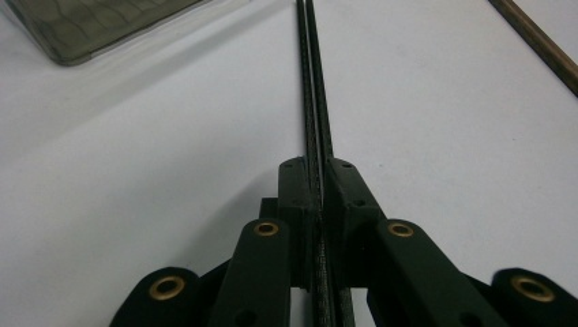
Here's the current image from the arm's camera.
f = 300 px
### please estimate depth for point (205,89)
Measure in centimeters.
about 14.3 centimeters

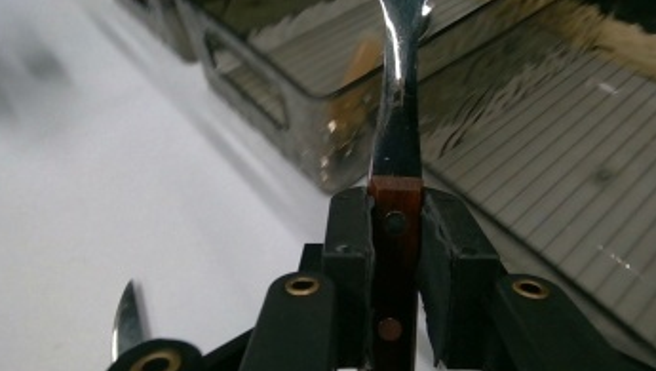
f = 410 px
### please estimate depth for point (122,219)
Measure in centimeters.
about 24.3 centimeters

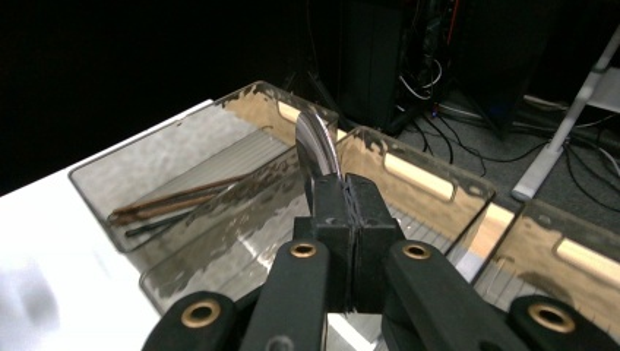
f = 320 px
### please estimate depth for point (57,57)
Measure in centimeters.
about 73.8 centimeters

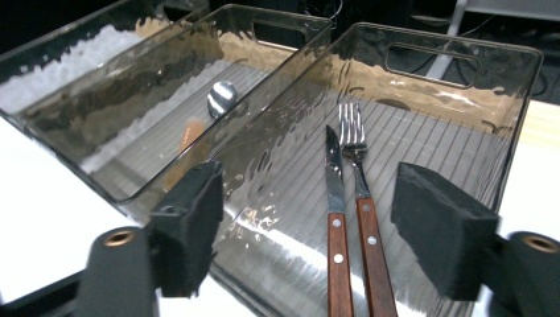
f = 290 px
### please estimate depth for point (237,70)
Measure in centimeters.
about 39.5 centimeters

